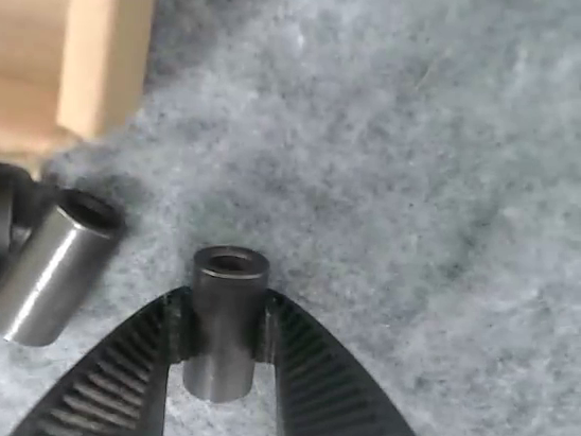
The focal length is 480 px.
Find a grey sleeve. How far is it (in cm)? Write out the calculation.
Pixel: (53, 274)
Opposite edges: (6, 339), (102, 201)
Size in the image = √((102 − 6)² + (339 − 201)²) = 168 px
Physical size ≈ 3.7 cm
Distance = focal length × physical size / size in the image = 480 × 3.7 / 168 = 10.6 cm
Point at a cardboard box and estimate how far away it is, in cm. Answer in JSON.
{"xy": [101, 64], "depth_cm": 6.3}
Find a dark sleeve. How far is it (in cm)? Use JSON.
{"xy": [224, 316], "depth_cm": 10.9}
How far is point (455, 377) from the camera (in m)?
0.13
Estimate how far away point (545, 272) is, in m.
0.12
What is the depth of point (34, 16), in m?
0.10
